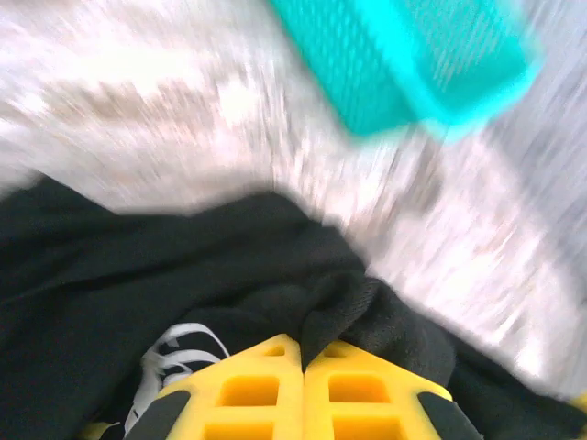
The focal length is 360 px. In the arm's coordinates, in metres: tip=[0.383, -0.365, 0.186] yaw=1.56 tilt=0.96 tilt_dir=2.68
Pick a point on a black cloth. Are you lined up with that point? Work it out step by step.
Black cloth: at (96, 281)
Where the gripper would land if lowered straight down: (187, 360)
Gap right in the image ≈ -0.046 m
Gap up in the image ≈ 0.041 m
Image right, in the arm's axes = (cos(yaw), sin(yaw)) = (cos(1.56), sin(1.56)) = (0.011, 1.000)
Image up, in the arm's axes = (-sin(yaw), cos(yaw)) = (-1.000, 0.011)
Move = gap right * image right + gap up * image up = -0.046 * (0.011, 1.000) + 0.041 * (-1.000, 0.011) = (-0.042, -0.046) m
Goal = tip + move = (0.383, -0.365) + (-0.042, -0.046) = (0.341, -0.411) m
Length of the move = sqrt((-0.042)^2 + (-0.046)^2) = 0.062 m
Lined up (within 0.02 m)? 0.062 >= 0.02, so no
